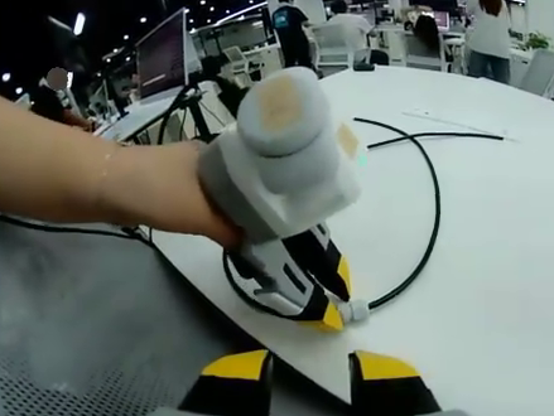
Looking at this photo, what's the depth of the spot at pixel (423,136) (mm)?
Estimated at 454 millimeters.

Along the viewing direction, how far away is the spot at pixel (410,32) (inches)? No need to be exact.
Roughly 78 inches from the viewpoint.

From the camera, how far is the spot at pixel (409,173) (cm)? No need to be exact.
37 centimeters.

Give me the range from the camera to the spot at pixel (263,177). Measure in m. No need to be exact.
Around 0.12 meters.

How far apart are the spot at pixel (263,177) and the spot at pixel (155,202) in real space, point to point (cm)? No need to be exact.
6 centimeters or so.

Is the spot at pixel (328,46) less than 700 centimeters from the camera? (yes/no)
yes

